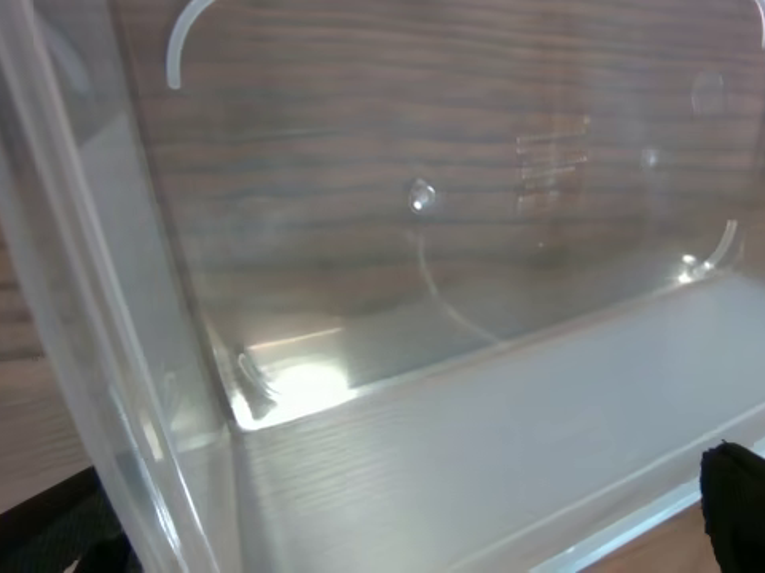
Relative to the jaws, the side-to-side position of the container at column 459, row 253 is 0.4 cm to the right.
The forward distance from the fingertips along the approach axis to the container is 13.4 cm.
